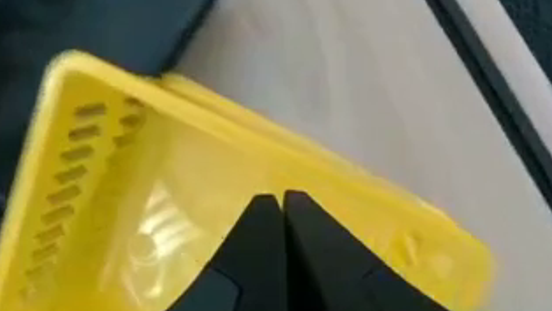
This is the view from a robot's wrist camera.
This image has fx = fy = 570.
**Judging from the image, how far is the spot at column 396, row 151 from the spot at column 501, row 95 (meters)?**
0.062 meters.

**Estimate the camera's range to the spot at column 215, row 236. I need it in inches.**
7.7 inches.

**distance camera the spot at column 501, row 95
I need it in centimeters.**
27.2 centimeters.

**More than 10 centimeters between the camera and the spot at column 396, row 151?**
Yes.

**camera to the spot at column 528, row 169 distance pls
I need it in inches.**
10.0 inches.

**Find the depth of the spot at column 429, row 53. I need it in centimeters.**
25.4 centimeters.

